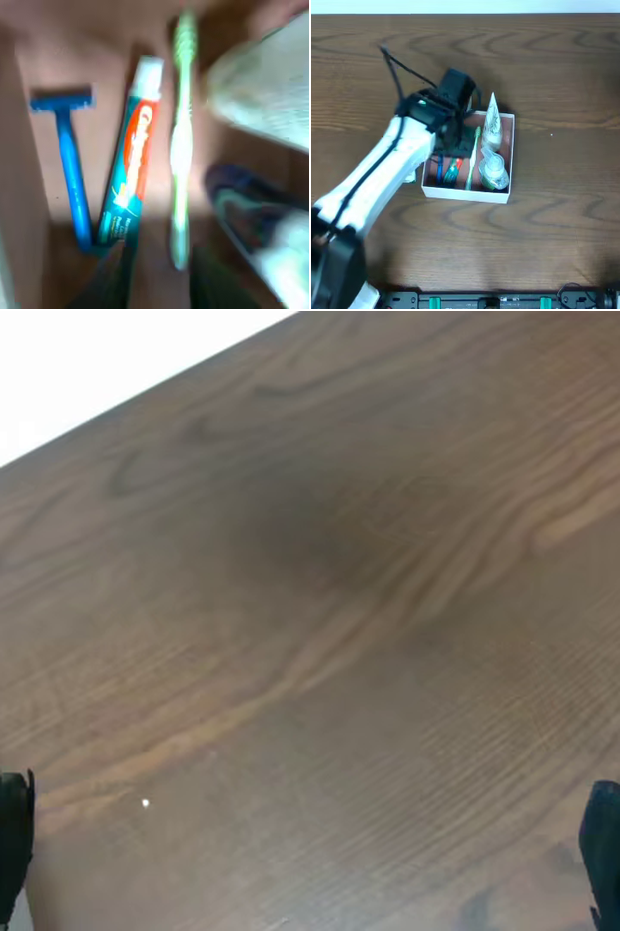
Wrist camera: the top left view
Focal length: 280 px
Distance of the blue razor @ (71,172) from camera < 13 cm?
no
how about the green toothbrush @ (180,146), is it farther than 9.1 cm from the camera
yes
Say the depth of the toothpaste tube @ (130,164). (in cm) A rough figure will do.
20
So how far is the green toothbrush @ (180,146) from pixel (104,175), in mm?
60
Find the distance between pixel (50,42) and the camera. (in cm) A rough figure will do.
18
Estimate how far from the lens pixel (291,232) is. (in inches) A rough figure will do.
5
